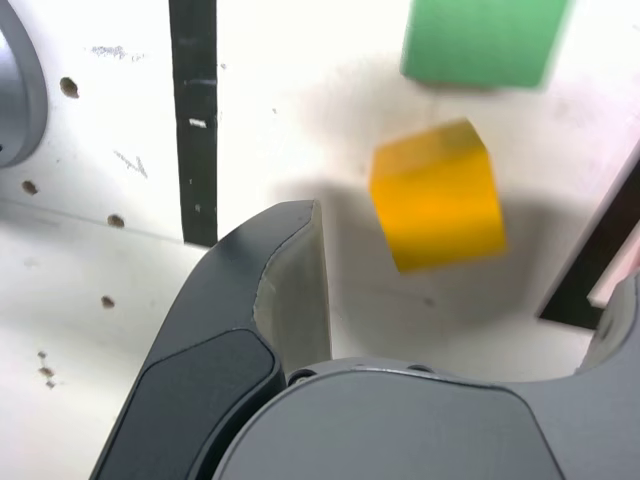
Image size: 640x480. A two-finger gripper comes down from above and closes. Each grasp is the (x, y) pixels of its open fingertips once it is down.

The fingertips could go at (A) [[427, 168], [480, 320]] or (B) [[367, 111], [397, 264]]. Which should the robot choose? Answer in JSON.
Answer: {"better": "B", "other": "finger_hits_object"}

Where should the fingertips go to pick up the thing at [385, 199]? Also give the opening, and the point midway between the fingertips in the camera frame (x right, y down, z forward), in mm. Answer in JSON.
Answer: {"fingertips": [[361, 204], [514, 162]], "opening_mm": 62, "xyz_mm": [48, -23, 161]}

